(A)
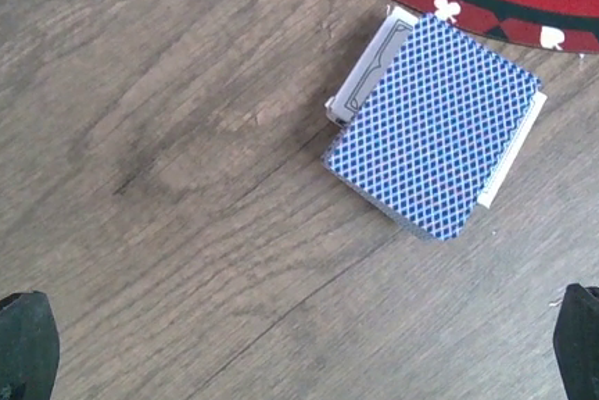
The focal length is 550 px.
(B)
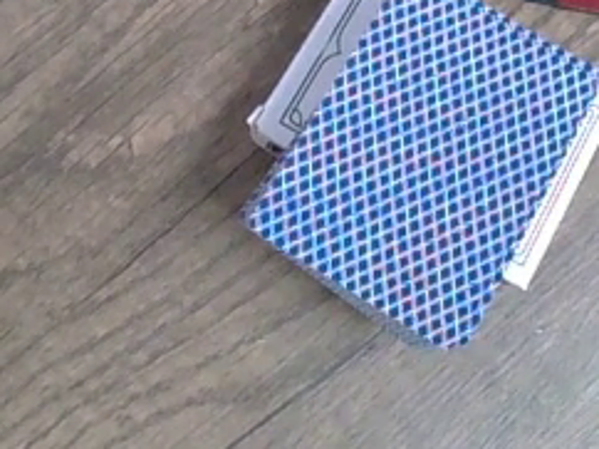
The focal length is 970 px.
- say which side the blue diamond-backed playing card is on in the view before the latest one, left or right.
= right
